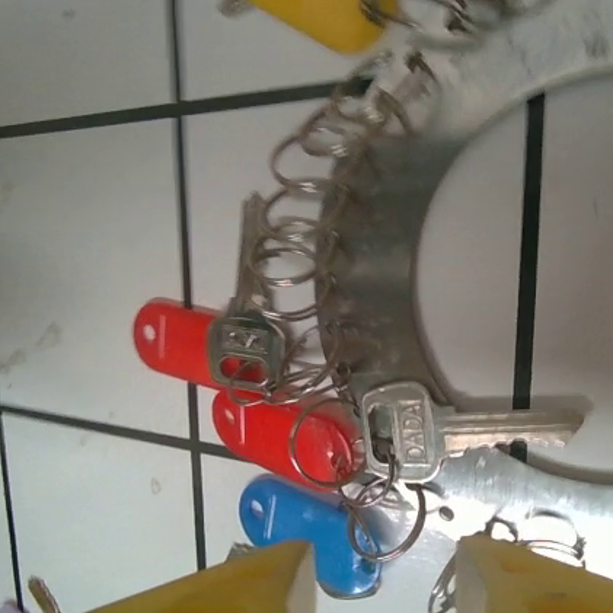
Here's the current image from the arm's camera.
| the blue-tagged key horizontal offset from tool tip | Left by 0.029m. |
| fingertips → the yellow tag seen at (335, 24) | 0.121m. |
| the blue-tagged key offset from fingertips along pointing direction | 0.060m. |
